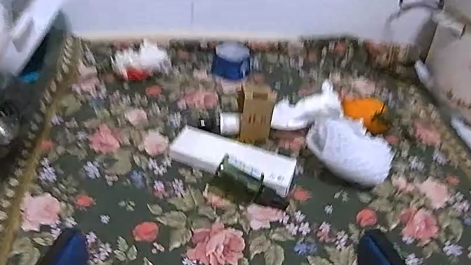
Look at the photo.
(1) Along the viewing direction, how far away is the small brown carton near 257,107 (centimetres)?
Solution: 45.9 centimetres.
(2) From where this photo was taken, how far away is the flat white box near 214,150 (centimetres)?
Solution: The depth is 45.6 centimetres.
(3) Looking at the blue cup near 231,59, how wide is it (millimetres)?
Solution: It's about 64 millimetres across.
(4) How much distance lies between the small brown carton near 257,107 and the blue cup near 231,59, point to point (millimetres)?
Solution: Around 177 millimetres.
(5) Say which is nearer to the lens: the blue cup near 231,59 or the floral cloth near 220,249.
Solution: The floral cloth is nearer the lens.
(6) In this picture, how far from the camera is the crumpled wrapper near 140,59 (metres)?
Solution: Looks like 0.575 metres.
